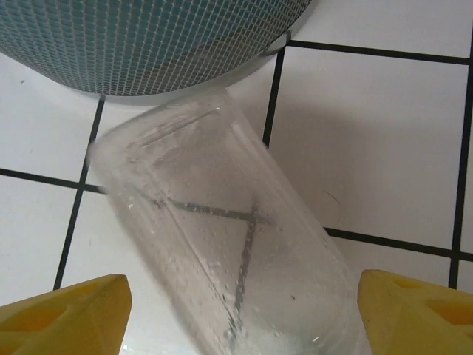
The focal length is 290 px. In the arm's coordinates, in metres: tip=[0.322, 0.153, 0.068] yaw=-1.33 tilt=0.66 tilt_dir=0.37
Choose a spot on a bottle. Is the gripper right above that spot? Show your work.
Bottle: at (252, 273)
Where the gripper would land: (253, 269)
Error right in the picture ~ 0.000 m
Error up in the picture ~ -0.002 m
Picture right, in the arm's axes = (cos(yaw), sin(yaw)) = (cos(-1.33), sin(-1.33)) = (0.238, -0.971)
Picture up, in the arm's axes = (-sin(yaw), cos(yaw)) = (0.971, 0.238)
Move = error right * picture right + error up * picture up = 0.000 * (0.238, -0.971) + (-0.002) * (0.971, 0.238) = (-0.002, 0.000) m
New position = tip + move = (0.322, 0.153) + (-0.002, 0.000) = (0.320, 0.153) m
Distance to move = sqrt((-0.002)**2 + 0.000**2) = 0.002 m
Lined up (within 0.02 m)? 0.002 < 0.02, so yes
